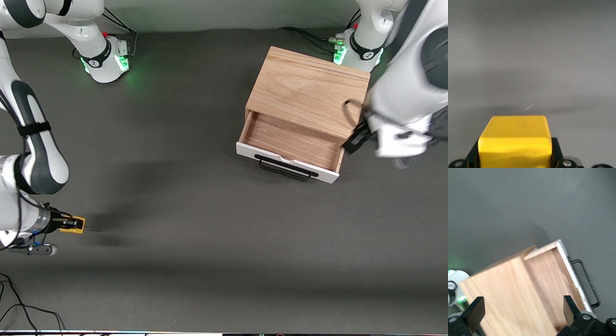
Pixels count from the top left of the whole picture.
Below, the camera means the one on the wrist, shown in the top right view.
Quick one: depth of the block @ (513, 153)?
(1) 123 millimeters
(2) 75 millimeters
1
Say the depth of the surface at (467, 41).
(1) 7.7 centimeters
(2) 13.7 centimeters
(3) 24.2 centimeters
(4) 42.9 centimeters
3
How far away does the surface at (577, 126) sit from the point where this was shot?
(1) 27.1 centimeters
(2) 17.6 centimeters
1
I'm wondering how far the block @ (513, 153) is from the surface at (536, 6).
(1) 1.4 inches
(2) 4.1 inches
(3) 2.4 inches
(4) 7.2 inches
4
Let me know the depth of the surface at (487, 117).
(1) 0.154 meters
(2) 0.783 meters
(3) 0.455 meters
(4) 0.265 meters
4
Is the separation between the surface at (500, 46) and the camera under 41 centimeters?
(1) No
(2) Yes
2
